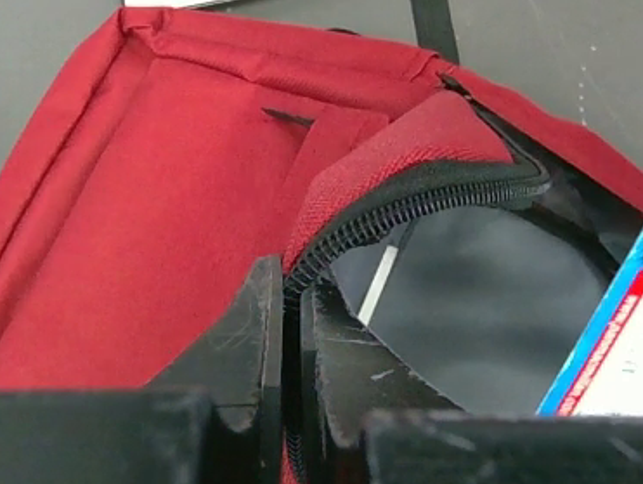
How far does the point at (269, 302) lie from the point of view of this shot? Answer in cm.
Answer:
roughly 11.4cm
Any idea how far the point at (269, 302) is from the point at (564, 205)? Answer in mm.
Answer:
roughly 311mm
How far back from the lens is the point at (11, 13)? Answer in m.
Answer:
roughly 0.495m
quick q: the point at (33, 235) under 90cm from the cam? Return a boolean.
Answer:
true
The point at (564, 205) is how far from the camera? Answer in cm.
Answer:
roughly 38.7cm
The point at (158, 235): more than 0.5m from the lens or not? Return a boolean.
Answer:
false
